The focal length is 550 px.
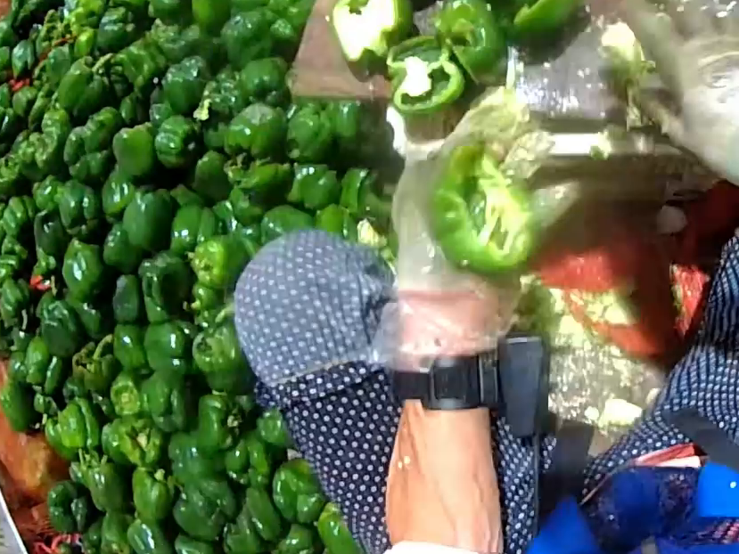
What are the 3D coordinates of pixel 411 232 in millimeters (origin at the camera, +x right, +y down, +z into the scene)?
(27, -28, 347)

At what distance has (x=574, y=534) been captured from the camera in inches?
11.52

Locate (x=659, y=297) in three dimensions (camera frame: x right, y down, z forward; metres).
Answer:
(0.367, 0.026, 0.628)

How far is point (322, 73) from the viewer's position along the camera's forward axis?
485mm

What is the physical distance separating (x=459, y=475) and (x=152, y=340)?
55.2cm

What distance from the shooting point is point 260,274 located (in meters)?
0.36

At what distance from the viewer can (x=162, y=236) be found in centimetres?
73.9

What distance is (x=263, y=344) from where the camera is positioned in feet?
1.17

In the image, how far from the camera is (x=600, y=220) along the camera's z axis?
0.60 metres

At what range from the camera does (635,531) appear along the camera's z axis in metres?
0.30

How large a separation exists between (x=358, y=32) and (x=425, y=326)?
10.43 inches

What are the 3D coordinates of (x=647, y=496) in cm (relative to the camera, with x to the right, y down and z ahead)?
(17.7, 15.3, 31.6)

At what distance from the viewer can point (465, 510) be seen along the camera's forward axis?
32.9 centimetres

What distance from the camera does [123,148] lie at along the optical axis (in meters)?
0.70
